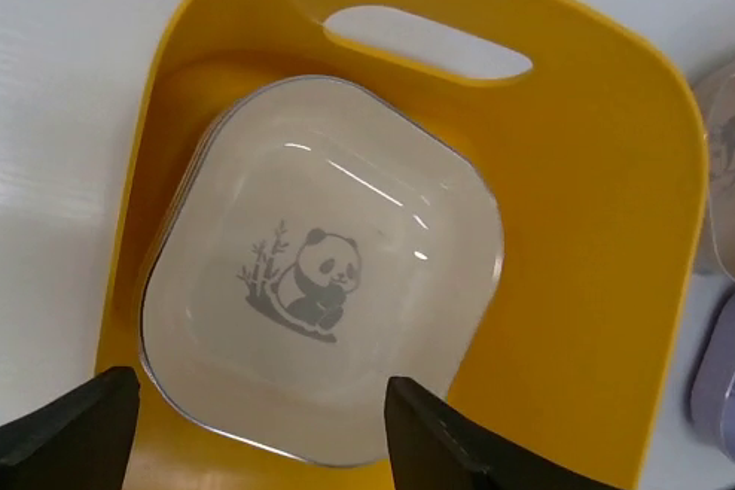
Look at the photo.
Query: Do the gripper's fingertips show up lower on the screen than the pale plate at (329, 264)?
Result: yes
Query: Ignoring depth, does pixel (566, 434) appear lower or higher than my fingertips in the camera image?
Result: lower
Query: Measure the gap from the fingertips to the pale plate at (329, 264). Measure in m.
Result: about 0.121 m
